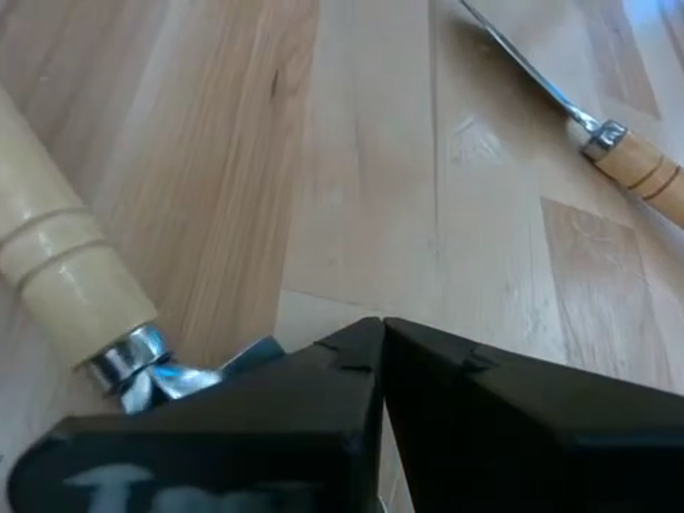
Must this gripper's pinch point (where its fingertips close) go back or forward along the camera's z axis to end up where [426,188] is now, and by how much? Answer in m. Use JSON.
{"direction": "forward", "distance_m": 0.032}

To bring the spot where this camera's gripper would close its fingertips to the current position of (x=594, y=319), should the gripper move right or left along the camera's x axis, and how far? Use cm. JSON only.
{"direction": "right", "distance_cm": 7.1}

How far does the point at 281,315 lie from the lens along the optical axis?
0.106 meters

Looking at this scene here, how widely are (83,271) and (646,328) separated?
0.550 ft

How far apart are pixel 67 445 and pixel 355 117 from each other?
125mm

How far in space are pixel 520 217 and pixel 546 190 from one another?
21mm

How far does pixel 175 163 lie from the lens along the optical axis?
11.2cm

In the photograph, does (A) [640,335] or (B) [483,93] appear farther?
(B) [483,93]

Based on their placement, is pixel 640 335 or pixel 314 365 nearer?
pixel 314 365

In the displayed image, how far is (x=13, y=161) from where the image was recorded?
79 mm

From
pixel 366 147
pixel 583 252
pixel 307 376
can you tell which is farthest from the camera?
pixel 583 252

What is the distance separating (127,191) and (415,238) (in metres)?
0.075

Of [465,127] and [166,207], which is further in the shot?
[465,127]

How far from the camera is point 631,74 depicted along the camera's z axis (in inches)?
9.13

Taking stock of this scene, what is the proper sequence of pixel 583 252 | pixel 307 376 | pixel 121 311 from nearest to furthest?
pixel 307 376
pixel 121 311
pixel 583 252

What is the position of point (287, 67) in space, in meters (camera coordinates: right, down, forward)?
(-0.017, -0.057, 0.140)

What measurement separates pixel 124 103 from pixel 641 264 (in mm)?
178

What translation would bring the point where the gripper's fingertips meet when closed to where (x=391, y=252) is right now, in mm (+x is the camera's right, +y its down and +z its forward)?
(4, -21, 17)

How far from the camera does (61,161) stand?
0.101 meters

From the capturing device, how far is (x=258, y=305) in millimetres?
105

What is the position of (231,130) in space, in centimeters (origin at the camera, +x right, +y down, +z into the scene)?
(-2.9, -3.3, 12.2)

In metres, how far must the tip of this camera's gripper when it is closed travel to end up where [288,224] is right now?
0.037

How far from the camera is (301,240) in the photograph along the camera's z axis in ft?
0.382

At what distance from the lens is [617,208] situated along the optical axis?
178 millimetres

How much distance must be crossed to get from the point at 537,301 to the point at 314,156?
0.080 meters

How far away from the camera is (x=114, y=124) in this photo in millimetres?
109

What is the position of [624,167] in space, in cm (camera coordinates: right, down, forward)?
(10.7, -3.4, 17.4)
